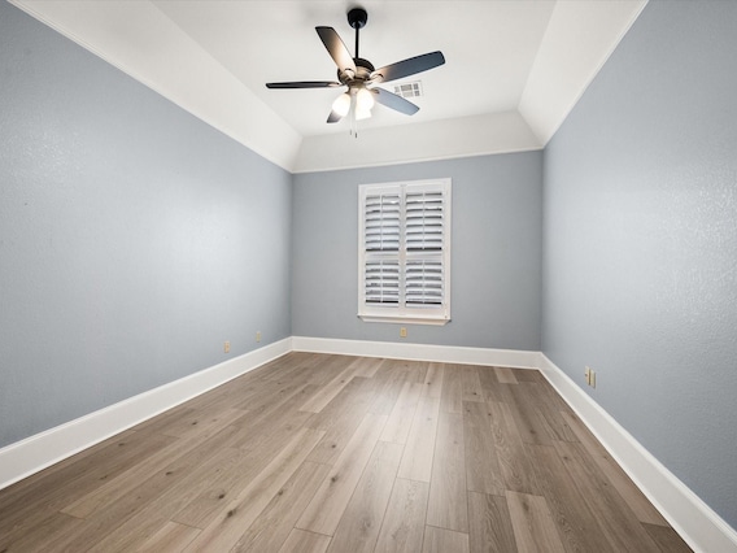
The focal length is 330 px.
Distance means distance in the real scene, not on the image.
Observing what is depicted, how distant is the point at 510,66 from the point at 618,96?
116 cm

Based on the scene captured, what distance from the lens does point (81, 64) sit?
6.49 feet

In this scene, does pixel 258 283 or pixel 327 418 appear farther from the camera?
pixel 258 283

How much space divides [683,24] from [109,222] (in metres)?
3.25

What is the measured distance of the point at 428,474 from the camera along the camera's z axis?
181 cm

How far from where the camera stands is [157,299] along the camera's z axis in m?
2.53

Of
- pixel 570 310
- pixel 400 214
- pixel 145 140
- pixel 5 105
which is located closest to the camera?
pixel 5 105

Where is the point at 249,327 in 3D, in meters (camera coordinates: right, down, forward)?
(-1.36, 0.58, 3.72)

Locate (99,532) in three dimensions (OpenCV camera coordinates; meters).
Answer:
(-1.11, 1.05, 1.32)

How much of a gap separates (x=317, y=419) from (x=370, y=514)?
1.06 meters

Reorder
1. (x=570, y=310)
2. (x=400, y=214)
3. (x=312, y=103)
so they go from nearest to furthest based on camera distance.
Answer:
1. (x=570, y=310)
2. (x=312, y=103)
3. (x=400, y=214)

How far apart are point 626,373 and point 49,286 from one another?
3326 mm

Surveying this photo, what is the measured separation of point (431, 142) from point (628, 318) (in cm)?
295

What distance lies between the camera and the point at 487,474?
1827 millimetres

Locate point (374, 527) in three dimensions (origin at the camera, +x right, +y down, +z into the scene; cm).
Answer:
(2, 106, 140)

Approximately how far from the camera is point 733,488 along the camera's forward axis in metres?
1.22

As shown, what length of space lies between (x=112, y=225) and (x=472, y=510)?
106 inches

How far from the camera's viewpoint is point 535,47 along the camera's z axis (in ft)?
8.79

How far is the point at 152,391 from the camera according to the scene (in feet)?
8.10

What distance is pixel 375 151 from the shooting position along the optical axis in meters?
4.31

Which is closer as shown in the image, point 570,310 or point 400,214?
point 570,310

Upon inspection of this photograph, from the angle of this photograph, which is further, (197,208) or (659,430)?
(197,208)

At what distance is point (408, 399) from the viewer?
9.60 feet
